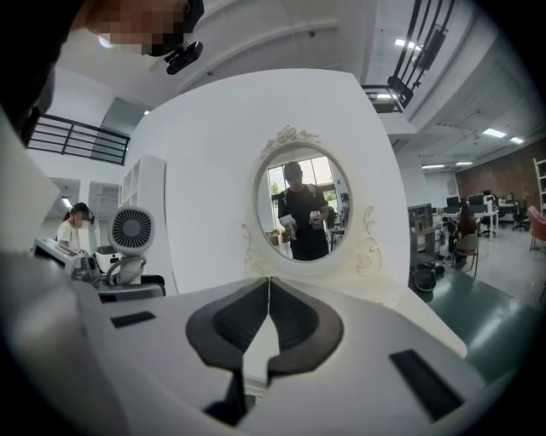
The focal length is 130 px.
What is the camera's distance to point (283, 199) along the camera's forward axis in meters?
0.608

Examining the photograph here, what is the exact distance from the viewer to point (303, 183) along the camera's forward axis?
57.6 centimetres

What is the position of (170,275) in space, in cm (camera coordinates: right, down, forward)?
(-91.9, 53.9, 91.3)

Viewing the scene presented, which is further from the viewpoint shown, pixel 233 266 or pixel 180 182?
pixel 180 182

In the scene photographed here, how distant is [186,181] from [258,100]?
75.3 centimetres

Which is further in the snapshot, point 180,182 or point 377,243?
point 180,182

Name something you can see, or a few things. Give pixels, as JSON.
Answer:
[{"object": "oval mirror", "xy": [303, 200]}, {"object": "hair dryer", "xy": [128, 238]}]

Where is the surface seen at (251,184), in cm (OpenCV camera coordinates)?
(-10.8, -15.8, 63.3)

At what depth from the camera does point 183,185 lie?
2.813 ft

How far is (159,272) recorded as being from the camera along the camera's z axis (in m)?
0.829

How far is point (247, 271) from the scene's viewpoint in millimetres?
642

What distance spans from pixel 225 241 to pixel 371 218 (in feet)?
2.408

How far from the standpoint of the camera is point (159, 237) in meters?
0.886

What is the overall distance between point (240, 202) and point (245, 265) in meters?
0.336

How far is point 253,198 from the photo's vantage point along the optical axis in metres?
0.636

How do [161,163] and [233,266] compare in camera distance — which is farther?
[161,163]

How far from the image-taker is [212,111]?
774mm

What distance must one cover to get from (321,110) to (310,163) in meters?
0.300
